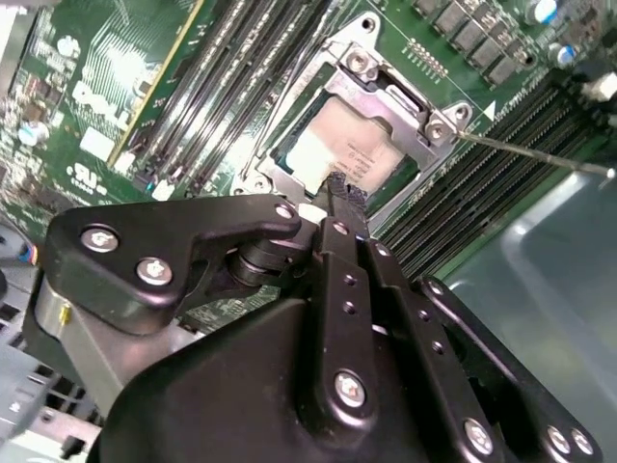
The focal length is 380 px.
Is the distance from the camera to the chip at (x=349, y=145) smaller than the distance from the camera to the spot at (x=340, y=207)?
no
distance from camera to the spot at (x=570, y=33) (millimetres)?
152 millimetres
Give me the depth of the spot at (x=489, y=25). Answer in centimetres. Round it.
15 centimetres
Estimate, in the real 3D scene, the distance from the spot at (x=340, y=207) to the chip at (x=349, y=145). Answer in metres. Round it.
0.04 metres
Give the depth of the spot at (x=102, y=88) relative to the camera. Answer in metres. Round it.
0.17 metres
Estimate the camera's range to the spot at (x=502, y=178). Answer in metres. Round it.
0.18 metres
